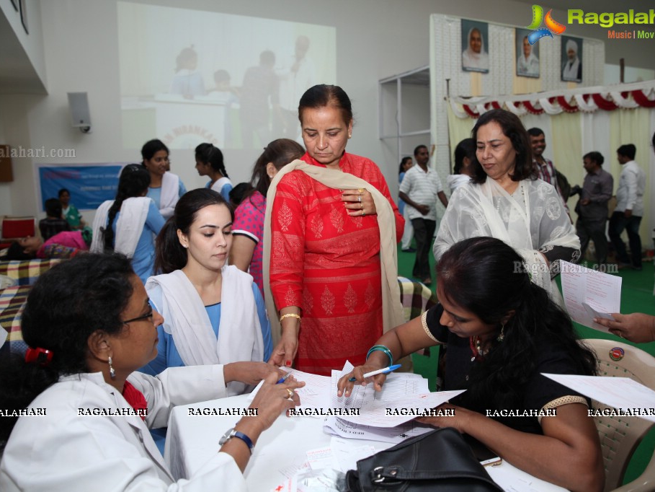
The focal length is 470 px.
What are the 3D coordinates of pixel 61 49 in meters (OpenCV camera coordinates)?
(-3.78, -2.79, 6.78)

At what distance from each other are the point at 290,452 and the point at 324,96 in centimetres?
119

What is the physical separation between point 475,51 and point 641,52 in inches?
318

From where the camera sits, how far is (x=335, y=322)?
183 centimetres

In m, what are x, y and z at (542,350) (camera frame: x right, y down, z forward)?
(0.54, 0.26, 1.19)

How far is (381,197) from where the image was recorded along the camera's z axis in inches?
72.3

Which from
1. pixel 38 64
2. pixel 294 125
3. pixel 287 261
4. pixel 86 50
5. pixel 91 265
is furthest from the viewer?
pixel 294 125

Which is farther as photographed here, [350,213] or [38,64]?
[38,64]

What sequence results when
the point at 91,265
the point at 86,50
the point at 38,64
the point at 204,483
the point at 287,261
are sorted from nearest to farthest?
1. the point at 204,483
2. the point at 91,265
3. the point at 287,261
4. the point at 38,64
5. the point at 86,50

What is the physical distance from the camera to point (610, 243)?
24.2ft

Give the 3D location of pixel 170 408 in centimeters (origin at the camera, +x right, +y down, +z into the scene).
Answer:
(-48, 50, 147)

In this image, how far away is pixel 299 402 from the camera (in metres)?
1.28

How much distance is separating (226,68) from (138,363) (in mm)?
7308

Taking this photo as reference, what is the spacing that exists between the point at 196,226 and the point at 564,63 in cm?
975

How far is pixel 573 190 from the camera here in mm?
7107

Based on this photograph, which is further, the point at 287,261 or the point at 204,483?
the point at 287,261

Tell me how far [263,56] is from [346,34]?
1.83 metres

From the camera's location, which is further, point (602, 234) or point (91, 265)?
point (602, 234)

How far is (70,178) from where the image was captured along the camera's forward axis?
7.07 metres

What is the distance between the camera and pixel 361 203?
5.92 feet

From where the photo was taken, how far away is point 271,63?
796 centimetres

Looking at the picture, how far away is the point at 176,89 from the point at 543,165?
18.1 feet

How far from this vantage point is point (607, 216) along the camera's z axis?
6.48m
